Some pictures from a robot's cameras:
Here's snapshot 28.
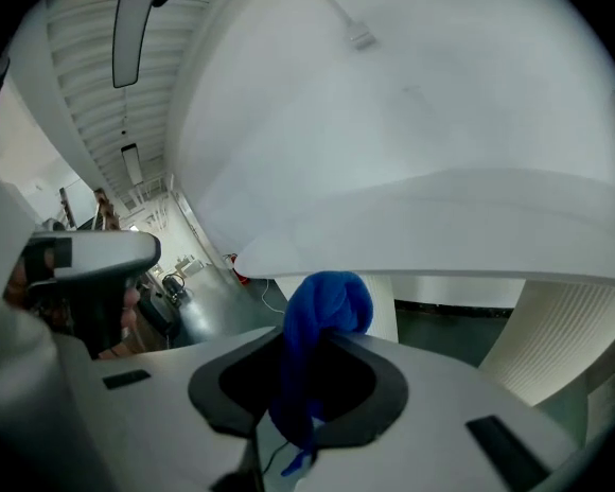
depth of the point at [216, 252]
272.4 cm.
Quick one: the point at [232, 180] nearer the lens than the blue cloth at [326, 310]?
No.
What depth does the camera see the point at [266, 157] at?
89.9 cm.
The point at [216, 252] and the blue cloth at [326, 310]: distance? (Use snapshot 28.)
312.8 cm.
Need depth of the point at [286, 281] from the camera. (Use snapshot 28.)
44.4 cm.
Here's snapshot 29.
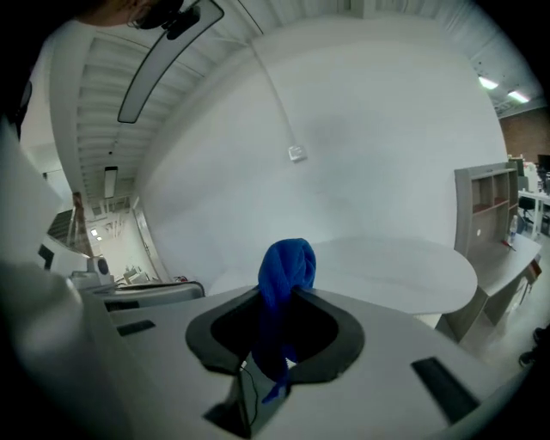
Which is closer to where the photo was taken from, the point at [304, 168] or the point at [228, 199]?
The point at [304, 168].
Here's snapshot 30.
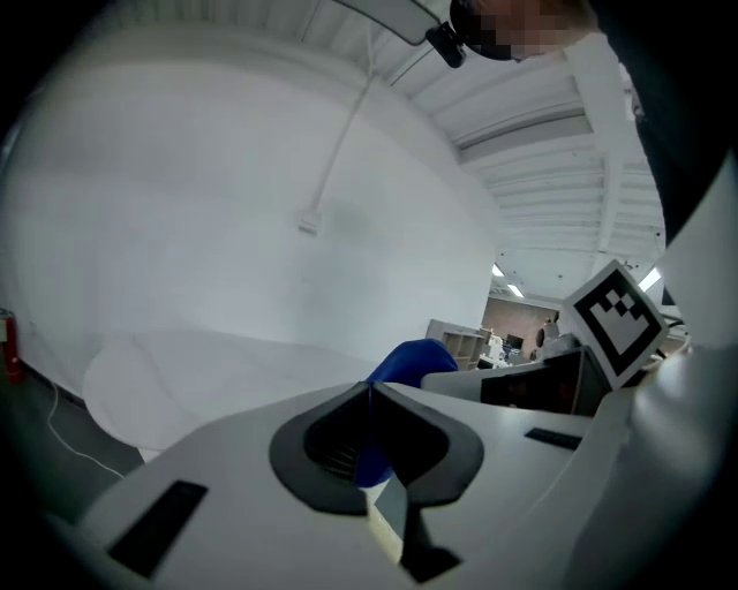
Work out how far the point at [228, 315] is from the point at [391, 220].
99.3 cm.
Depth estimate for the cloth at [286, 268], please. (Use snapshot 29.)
9.8 cm.
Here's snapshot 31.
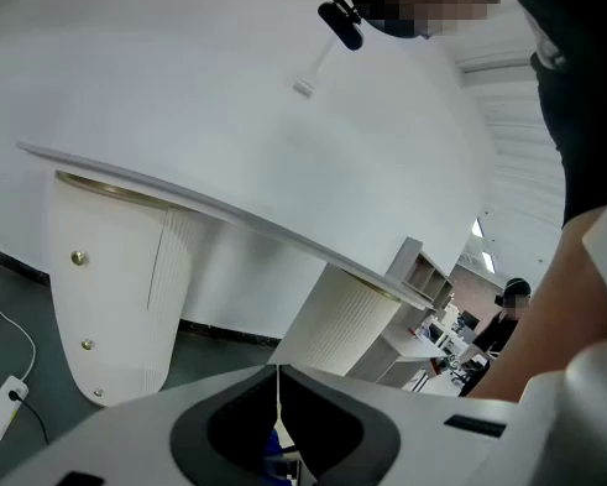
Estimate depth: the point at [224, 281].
83.1 cm.
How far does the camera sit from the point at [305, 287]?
103.1 cm.
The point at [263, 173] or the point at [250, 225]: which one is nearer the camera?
The point at [250, 225].
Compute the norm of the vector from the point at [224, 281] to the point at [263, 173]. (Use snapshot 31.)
53.0 cm.
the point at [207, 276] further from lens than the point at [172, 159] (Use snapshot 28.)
Yes.
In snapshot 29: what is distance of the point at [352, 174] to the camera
67.2 cm.
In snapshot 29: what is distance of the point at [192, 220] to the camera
129.8 cm.
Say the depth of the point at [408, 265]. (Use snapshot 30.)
111.3 cm.
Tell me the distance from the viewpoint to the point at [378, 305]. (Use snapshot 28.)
46.7 cm.
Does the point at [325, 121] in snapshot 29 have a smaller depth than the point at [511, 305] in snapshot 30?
Yes.
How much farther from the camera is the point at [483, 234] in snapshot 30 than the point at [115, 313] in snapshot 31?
134.9 cm.
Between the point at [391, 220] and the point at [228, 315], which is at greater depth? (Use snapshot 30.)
The point at [391, 220].
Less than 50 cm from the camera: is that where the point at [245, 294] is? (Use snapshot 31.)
No.
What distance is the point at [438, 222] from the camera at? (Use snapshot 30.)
120.7 cm.
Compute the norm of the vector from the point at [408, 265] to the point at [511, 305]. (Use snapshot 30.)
575.8 cm.
